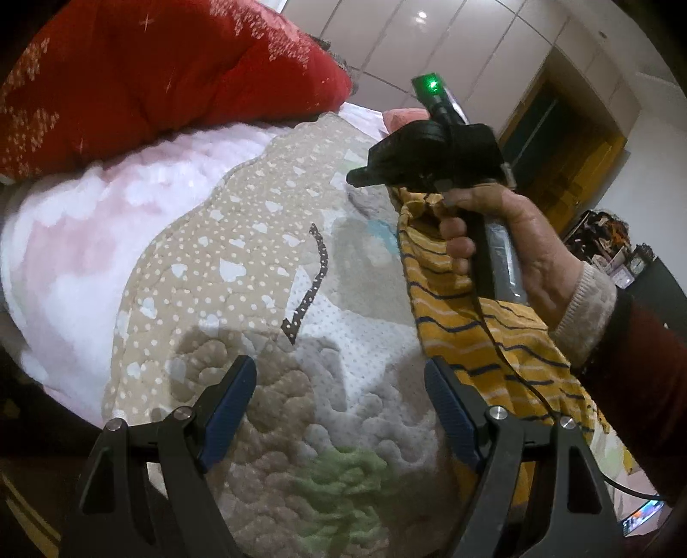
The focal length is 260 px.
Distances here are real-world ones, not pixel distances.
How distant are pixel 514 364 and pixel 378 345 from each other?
0.14 meters

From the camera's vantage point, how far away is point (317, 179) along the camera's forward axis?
0.29m

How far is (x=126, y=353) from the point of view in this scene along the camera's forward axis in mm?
100

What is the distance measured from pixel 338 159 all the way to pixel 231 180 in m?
0.21

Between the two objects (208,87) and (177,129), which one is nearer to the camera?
(208,87)

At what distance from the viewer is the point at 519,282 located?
15.8 centimetres

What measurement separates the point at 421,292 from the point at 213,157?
270mm

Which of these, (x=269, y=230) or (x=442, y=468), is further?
(x=269, y=230)

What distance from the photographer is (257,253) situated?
6.85 inches

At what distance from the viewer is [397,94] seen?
167.5 centimetres

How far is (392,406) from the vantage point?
0.476 ft

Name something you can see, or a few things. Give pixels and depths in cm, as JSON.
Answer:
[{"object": "yellow striped sweater", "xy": [482, 336], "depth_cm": 17.9}, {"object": "quilt", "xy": [241, 266], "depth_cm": 15.9}]

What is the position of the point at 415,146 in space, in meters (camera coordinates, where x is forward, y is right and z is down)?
(0.176, 0.058, -0.108)

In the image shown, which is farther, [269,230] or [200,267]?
[269,230]

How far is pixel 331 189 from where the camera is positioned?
294 millimetres

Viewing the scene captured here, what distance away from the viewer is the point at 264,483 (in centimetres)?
10.6

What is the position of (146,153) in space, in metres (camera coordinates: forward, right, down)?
(0.219, -0.227, -0.157)

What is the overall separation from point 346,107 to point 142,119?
39.71 inches
